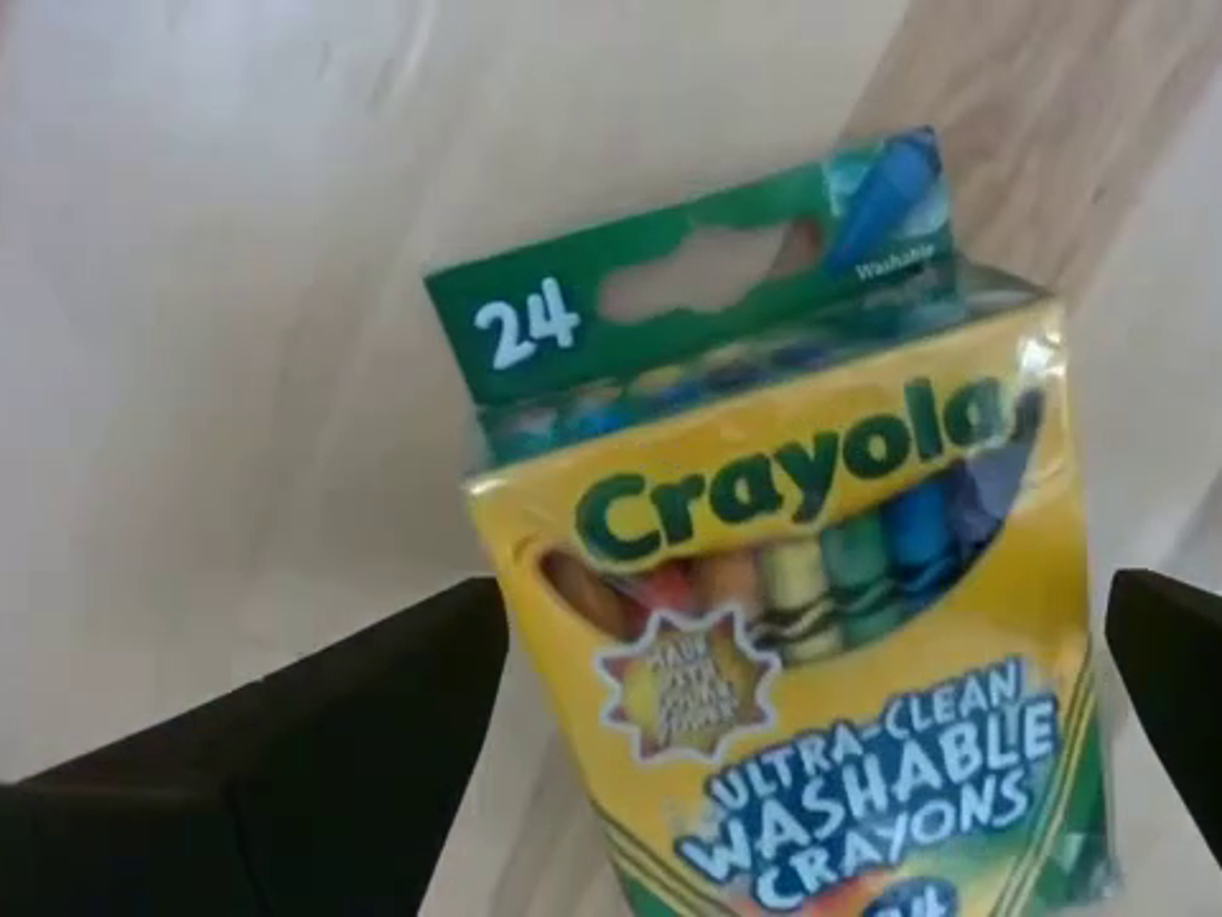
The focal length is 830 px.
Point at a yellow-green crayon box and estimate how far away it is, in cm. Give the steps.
Position in the image: (775, 492)
Edge pixels: (509, 611), (1079, 501)
Size in pixels = √((1079 - 509)² + (611 - 501)²) = 581 px
True size ≈ 6.5 cm
Distance = focal length · true size / size in pixels = 830 · 6.5 / 581 = 9.3 cm
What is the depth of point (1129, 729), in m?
0.15
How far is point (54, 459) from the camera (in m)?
0.10
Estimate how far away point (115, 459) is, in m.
0.10
